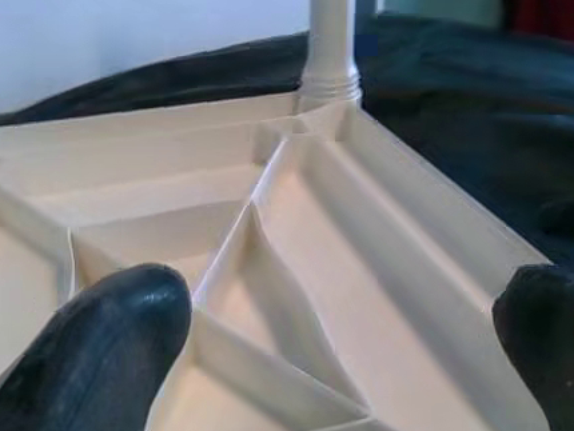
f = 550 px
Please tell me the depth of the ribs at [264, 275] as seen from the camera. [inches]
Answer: 11.4in.
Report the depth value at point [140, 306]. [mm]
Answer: 83mm.
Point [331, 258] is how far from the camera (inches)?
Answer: 12.8in.
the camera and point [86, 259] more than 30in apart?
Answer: No.
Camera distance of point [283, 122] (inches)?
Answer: 16.4in.
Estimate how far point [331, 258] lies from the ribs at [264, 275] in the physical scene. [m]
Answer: 0.053m.
